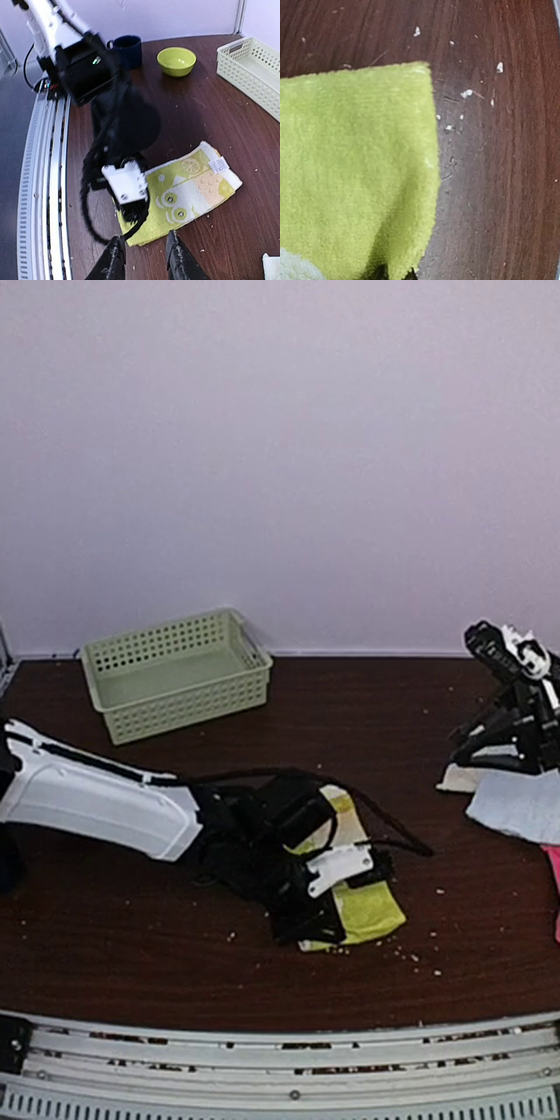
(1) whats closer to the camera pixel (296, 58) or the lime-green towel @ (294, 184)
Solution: the lime-green towel @ (294, 184)
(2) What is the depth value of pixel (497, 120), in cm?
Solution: 13.4 centimeters
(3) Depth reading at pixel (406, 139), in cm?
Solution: 8.3 centimeters
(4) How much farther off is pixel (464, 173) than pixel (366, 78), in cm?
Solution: 3.9 centimeters
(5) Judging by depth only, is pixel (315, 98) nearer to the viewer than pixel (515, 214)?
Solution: yes
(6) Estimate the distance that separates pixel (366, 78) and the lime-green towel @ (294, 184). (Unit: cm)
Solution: 4.3 centimeters
